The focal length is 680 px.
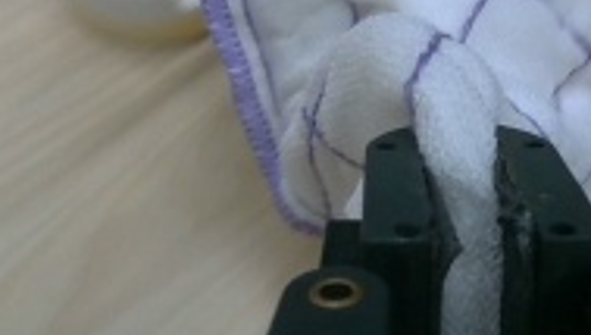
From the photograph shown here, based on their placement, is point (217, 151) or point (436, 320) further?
point (217, 151)

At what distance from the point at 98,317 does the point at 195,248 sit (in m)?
0.032

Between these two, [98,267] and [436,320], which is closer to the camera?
[436,320]

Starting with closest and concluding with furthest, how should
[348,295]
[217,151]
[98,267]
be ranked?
[348,295] < [98,267] < [217,151]

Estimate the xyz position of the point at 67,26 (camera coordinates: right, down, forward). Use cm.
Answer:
(-8.3, -5.3, 26.5)

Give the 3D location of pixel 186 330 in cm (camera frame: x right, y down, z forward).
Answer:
(-2.9, 4.4, 19.4)

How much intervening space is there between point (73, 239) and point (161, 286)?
0.031 meters

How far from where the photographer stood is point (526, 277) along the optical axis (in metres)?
0.074

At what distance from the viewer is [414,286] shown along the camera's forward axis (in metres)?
0.075

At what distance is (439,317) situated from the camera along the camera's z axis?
0.266 feet

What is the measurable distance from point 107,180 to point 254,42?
0.070 m

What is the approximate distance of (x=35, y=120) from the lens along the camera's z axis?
0.238m

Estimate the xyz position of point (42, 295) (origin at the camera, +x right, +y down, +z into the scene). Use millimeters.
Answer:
(-68, 35, 200)

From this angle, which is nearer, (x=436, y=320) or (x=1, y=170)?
(x=436, y=320)

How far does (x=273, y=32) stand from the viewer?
0.189 meters

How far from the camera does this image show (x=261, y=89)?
191 millimetres

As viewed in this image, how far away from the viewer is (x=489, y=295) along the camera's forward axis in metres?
0.083

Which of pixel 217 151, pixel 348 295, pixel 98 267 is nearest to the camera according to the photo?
pixel 348 295

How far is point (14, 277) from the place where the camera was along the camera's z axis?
8.01 inches

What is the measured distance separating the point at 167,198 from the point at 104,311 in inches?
1.55

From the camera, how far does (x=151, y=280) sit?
20.3cm

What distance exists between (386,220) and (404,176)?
1.2 centimetres
